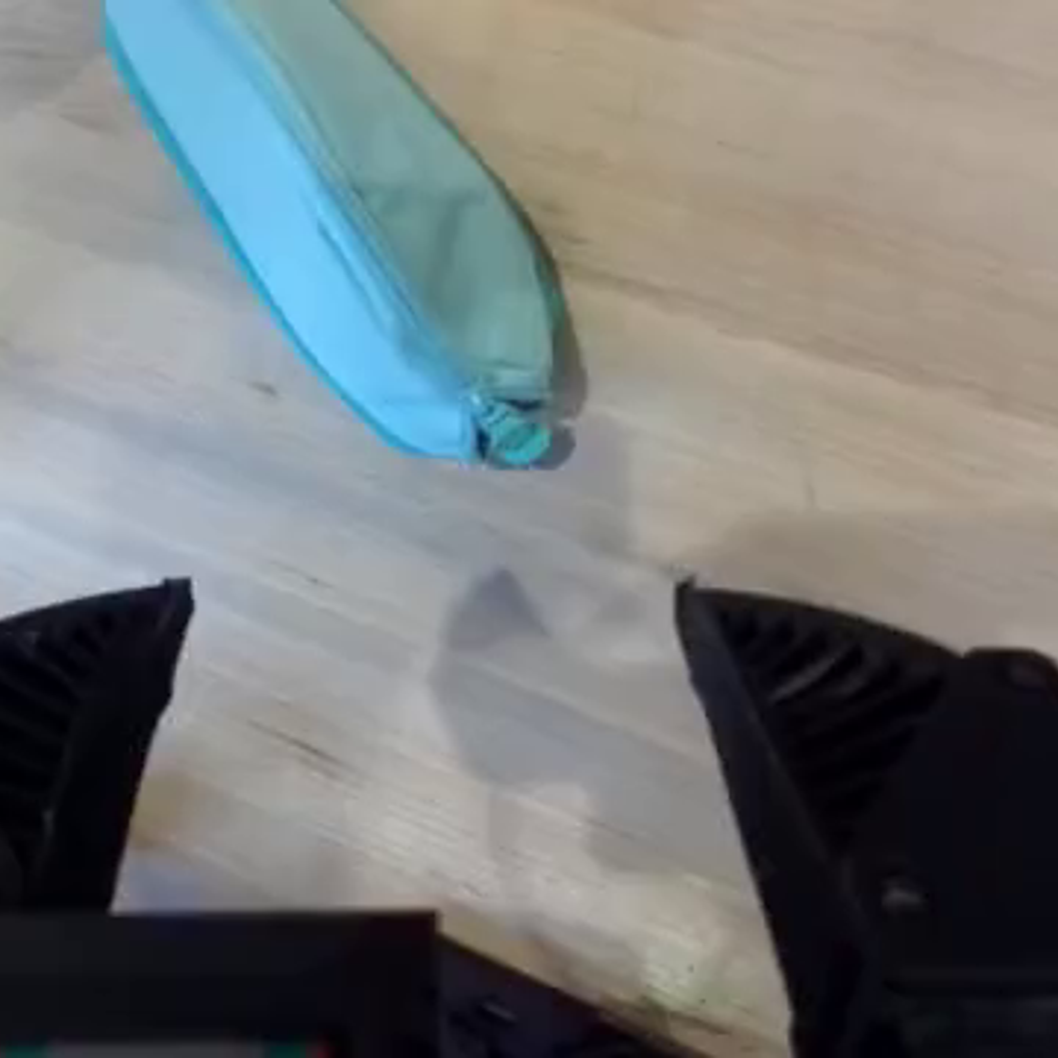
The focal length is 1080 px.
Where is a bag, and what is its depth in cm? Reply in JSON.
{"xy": [339, 216], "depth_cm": 32.2}
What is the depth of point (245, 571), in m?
0.417
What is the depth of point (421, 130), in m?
0.351
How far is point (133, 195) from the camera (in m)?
0.428
